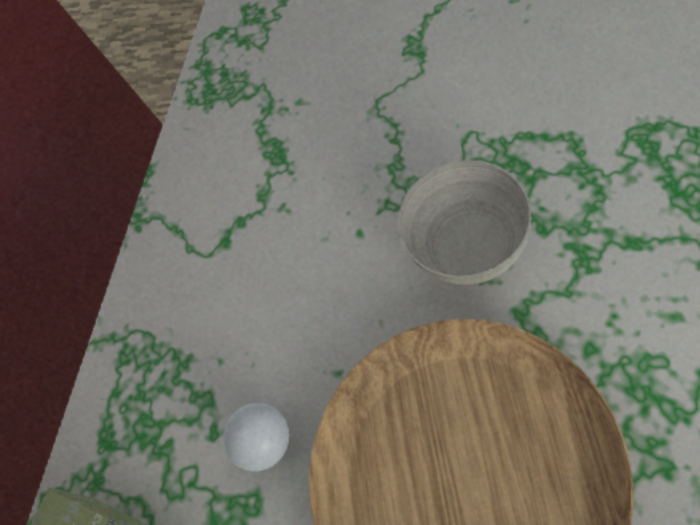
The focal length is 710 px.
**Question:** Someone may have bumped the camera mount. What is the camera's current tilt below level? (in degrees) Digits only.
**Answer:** 60

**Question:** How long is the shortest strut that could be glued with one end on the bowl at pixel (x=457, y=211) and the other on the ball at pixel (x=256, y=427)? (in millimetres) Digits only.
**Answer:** 125

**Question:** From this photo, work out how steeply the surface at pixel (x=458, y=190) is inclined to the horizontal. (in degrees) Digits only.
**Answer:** 61

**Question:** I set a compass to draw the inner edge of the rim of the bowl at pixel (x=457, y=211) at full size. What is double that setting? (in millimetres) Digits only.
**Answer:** 81

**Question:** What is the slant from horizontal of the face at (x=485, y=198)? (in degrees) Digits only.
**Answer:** 54

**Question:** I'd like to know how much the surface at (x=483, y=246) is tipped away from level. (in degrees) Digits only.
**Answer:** 0

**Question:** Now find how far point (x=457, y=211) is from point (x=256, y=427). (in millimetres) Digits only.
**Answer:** 194

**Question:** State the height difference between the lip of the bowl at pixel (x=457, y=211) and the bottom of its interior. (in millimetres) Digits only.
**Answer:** 40

